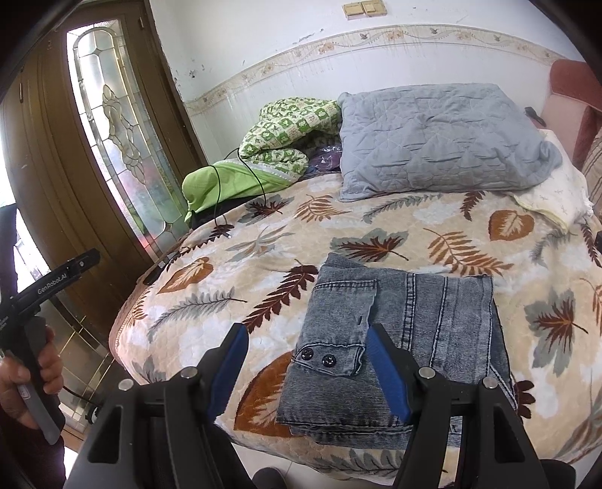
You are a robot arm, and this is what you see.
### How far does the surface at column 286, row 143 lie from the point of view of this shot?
0.697m.

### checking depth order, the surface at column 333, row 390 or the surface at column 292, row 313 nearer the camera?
The surface at column 333, row 390 is the nearer one.

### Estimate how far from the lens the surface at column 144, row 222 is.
Estimated at 0.878m.

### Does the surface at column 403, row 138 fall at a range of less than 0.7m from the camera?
Yes

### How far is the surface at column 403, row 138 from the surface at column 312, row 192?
Around 0.313m.

